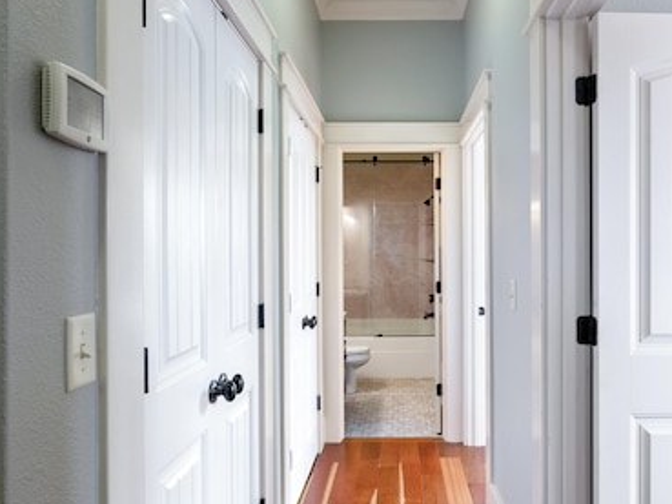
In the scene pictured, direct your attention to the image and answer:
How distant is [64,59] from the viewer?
32.7 inches

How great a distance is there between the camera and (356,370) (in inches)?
187

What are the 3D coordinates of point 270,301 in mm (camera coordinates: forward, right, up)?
(2035, -242, -192)

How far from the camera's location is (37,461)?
77 centimetres

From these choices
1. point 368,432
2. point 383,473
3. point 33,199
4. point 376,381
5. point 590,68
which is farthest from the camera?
point 376,381

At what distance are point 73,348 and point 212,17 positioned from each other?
104 centimetres

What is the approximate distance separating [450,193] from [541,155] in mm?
1786

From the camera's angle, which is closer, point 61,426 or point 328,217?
point 61,426

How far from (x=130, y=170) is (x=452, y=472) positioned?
8.23 ft

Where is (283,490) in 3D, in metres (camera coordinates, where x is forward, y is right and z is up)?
(2.19, -0.21, -1.00)

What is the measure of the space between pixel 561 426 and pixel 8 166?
141 cm

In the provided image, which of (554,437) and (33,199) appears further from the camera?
(554,437)

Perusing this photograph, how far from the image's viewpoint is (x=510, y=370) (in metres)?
1.96

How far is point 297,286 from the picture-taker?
2.67m

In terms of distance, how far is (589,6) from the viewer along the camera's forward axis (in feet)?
4.39

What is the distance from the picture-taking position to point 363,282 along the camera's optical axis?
5.58 meters

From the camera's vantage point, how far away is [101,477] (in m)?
0.91

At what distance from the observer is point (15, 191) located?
2.38ft

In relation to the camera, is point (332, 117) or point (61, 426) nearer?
point (61, 426)

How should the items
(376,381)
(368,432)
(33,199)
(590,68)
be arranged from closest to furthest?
1. (33,199)
2. (590,68)
3. (368,432)
4. (376,381)

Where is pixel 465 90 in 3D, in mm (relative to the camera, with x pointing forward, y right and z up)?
(3137, 823, 1017)

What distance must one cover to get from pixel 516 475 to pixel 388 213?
3.89 meters

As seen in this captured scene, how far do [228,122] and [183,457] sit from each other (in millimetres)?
964
